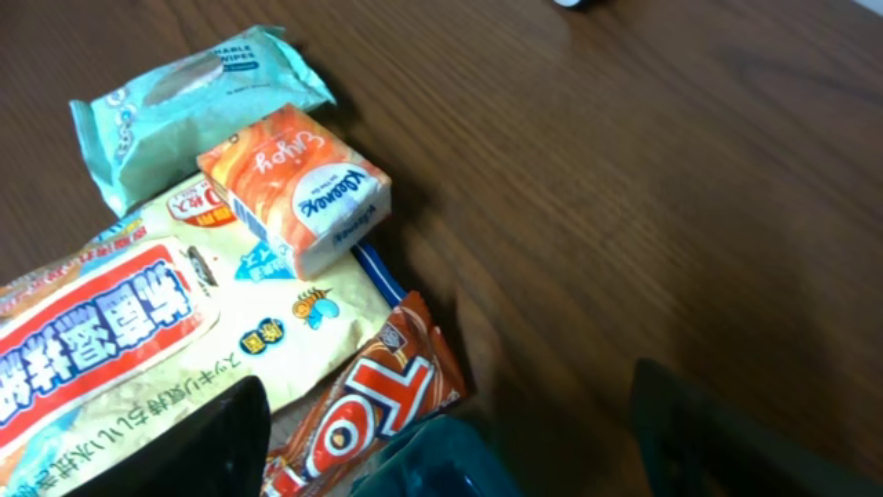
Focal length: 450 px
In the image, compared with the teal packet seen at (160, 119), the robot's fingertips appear lower.
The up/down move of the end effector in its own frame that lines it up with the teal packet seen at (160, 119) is 0.038 m up.
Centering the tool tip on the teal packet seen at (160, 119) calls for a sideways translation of 0.133 m to the left.
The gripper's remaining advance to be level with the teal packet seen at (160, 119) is 0.145 m.
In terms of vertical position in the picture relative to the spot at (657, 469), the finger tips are further up.
